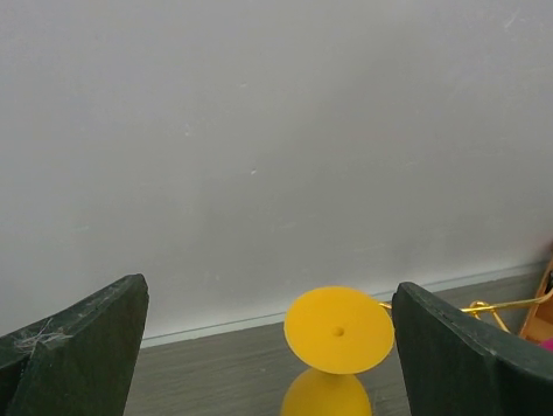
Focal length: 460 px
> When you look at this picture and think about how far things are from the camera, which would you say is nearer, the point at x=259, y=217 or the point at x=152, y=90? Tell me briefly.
The point at x=152, y=90, by the look of it.
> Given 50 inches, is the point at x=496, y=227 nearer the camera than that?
yes
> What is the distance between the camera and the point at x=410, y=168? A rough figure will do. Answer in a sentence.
It's 23 inches away.
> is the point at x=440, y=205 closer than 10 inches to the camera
no
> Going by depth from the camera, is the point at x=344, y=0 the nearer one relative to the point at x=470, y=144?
yes
